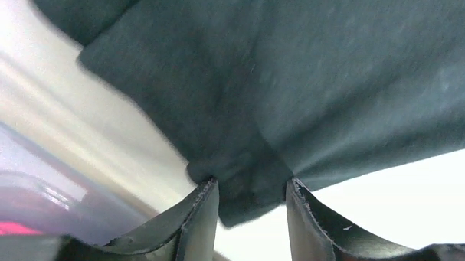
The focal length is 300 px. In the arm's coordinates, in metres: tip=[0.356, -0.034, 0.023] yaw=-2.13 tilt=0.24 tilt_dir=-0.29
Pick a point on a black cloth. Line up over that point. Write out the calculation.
Black cloth: at (325, 74)
Where the gripper would land: (250, 185)
Gap right in the image ≈ 0.027 m
Gap up in the image ≈ 0.062 m
Image right, in the arm's axes = (cos(yaw), sin(yaw)) = (cos(-2.13), sin(-2.13)) = (-0.531, -0.848)
Image up, in the arm's axes = (-sin(yaw), cos(yaw)) = (0.848, -0.531)
Move = gap right · image right + gap up · image up = 0.027 · (-0.531, -0.848) + 0.062 · (0.848, -0.531) = (0.038, -0.056) m
New position = tip + move = (0.356, -0.034) + (0.038, -0.056) = (0.394, -0.090) m
Length of the move = √(0.038² + (-0.056)²) = 0.068 m
Lined up before moving (within 0.02 m)? 0.068 ≥ 0.02, so no
